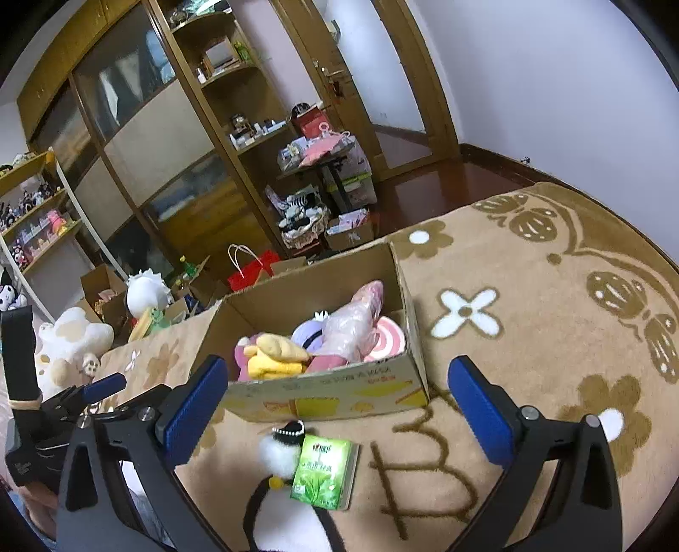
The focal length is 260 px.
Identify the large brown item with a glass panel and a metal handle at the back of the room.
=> It is a door.
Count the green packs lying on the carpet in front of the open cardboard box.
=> There is one green pack there.
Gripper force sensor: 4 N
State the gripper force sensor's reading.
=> 4 N
Please report the distance between the lens and the point at (326, 186).
=> 156.0 cm.
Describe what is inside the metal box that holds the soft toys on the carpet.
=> The box holding the soft toys is cardboard, not metal, and it contains colourful plush items, including a yellow one and a pink one in clear plastic.
